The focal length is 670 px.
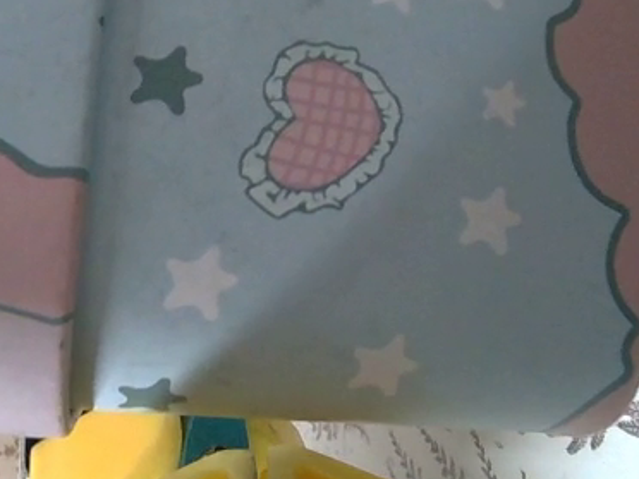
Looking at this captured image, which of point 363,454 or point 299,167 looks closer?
point 299,167

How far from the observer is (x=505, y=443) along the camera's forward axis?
179mm

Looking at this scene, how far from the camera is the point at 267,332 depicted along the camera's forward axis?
6.7cm

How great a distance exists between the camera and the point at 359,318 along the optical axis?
68 mm

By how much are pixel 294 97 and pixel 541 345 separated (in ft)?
0.115

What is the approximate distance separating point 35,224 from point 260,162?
22mm

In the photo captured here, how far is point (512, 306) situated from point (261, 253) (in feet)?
0.084

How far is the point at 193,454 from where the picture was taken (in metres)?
0.107

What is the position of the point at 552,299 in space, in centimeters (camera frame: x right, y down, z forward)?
(2.3, 0.6, 6.9)

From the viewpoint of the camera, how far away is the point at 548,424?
74mm

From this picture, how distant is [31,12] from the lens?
61 millimetres

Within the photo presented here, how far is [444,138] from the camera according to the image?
0.069m

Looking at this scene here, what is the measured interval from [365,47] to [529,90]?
0.018 metres

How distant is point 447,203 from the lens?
2.72 inches

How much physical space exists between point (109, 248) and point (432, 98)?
36 mm

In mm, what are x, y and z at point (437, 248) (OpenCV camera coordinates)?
(12, 1, 69)

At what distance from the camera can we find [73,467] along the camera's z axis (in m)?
0.116

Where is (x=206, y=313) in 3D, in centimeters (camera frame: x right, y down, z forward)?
(-1.1, 0.7, 6.5)

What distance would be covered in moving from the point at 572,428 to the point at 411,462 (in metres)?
0.186

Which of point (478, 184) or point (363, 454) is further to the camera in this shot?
point (363, 454)
